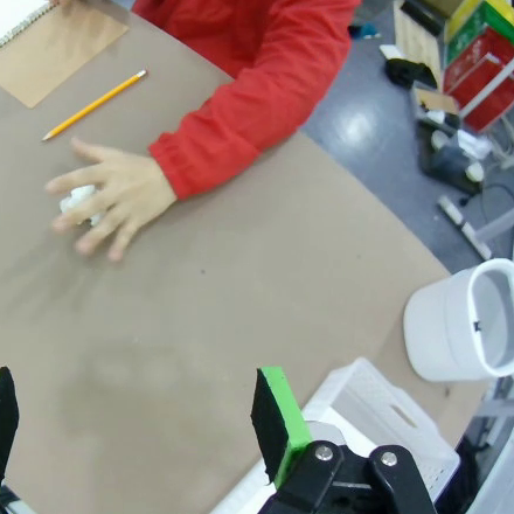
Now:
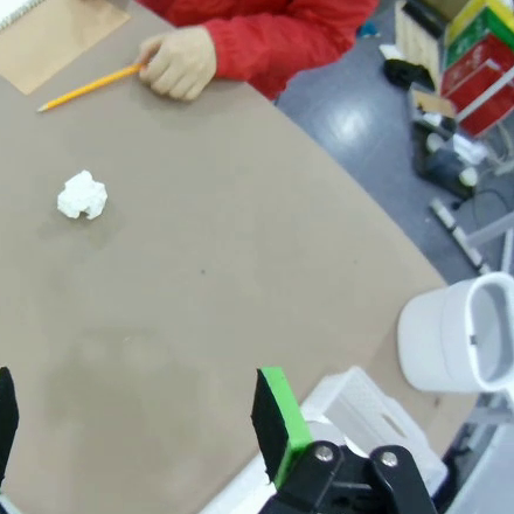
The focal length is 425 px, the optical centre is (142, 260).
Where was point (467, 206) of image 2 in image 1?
[475, 201]
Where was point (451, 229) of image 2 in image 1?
[460, 225]
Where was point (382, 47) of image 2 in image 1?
[383, 47]
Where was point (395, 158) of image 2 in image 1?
[400, 157]
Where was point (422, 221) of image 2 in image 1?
[430, 219]
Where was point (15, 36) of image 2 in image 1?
[18, 52]
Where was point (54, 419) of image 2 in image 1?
[66, 421]
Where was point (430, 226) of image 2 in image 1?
[439, 223]
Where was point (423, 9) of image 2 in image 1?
[421, 8]
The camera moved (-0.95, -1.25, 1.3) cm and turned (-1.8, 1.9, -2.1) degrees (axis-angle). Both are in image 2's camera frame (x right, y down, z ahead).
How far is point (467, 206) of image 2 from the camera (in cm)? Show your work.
Match in image 1: (475, 201)
Lens distortion: too large to triangulate
Depth ~ 157.2 cm
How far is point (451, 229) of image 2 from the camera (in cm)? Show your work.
Match in image 1: (460, 225)
Lens distortion: too large to triangulate
Depth ~ 149.9 cm
